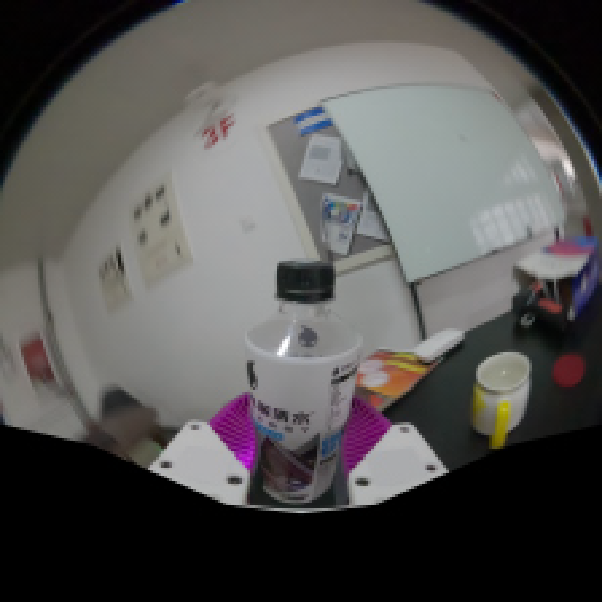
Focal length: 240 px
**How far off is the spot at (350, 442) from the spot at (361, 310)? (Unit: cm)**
Somewhere around 119.9 cm.

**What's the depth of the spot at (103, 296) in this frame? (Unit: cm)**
It's about 172.0 cm away.

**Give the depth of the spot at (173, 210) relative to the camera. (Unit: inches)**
That's 53.7 in.

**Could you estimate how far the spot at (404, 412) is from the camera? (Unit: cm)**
Depth: 33.4 cm.

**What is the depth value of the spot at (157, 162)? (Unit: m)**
Approximately 1.327 m.

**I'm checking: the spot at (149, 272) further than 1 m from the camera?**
Yes

